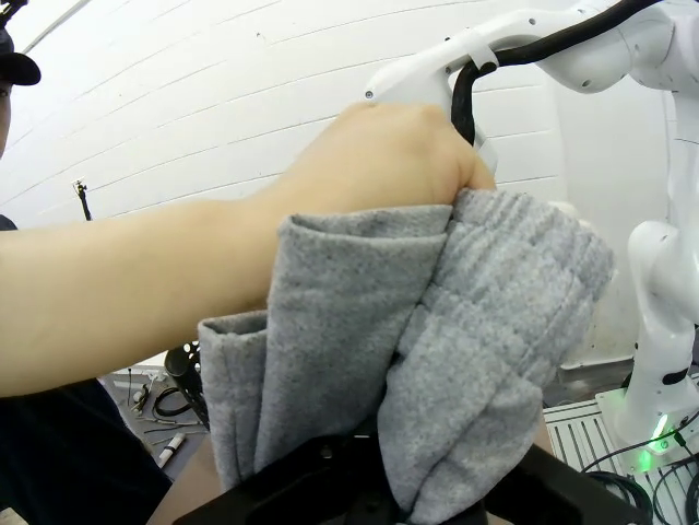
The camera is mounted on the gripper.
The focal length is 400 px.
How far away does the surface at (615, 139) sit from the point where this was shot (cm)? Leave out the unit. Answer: 135.6
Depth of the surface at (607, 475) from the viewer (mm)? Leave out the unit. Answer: 505
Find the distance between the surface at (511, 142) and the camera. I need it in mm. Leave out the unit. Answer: 1478
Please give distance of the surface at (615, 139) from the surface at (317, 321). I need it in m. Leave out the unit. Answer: 1.804
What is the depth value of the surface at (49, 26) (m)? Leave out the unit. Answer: 1.588
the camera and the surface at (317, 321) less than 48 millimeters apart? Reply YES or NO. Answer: NO.
